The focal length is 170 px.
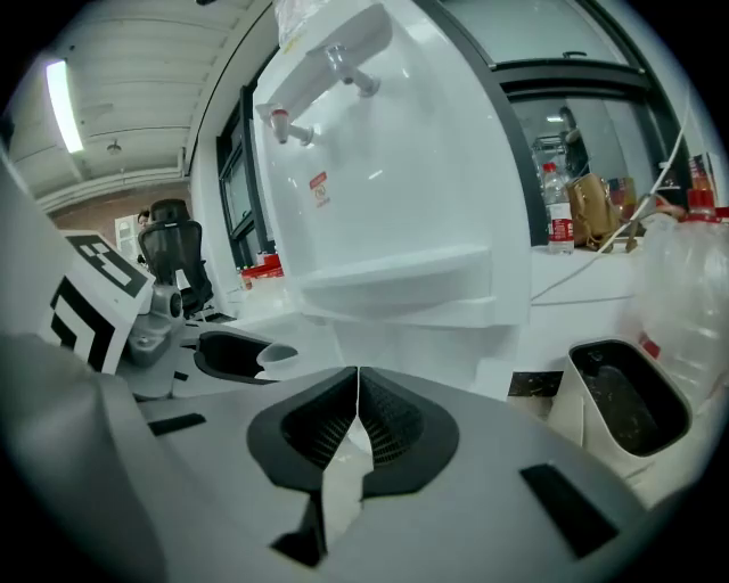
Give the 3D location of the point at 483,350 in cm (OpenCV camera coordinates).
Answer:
(13.7, 6.9, 16.3)

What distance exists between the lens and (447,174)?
0.12 m

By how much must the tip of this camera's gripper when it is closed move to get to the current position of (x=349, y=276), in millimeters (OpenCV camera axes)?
(-3, -63, 29)

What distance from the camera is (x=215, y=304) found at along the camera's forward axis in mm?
1998

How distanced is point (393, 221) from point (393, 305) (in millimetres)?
83

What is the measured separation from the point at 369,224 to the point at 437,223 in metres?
0.07

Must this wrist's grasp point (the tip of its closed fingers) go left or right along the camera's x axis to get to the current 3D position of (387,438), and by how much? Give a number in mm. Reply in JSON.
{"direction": "right", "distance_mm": 21}

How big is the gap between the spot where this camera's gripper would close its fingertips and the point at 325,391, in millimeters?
34

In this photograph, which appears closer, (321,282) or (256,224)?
(321,282)

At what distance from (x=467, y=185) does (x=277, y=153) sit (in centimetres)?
26.2

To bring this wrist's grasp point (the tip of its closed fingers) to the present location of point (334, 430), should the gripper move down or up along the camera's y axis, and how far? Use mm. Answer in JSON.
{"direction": "down", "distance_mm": 27}

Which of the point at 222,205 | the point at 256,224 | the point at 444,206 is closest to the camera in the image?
the point at 444,206

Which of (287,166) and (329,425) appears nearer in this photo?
(329,425)

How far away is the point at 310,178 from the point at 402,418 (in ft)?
0.88

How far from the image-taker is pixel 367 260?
0.645 ft

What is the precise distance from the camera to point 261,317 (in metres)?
0.30

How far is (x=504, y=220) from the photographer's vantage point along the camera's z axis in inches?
3.55

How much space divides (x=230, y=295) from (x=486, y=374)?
227.4 centimetres

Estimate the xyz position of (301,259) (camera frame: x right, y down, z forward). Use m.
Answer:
(-0.090, -0.044, 0.247)

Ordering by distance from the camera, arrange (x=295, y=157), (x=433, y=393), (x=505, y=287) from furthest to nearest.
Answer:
1. (x=295, y=157)
2. (x=505, y=287)
3. (x=433, y=393)

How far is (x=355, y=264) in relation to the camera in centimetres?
20.6

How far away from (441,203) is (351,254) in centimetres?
11.6

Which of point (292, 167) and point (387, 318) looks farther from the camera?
point (292, 167)

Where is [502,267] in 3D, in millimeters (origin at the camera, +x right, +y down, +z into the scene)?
(98, -15, 99)

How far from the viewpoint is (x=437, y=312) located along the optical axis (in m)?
0.13

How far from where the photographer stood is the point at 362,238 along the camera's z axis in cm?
19.1

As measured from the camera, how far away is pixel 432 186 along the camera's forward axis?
130mm
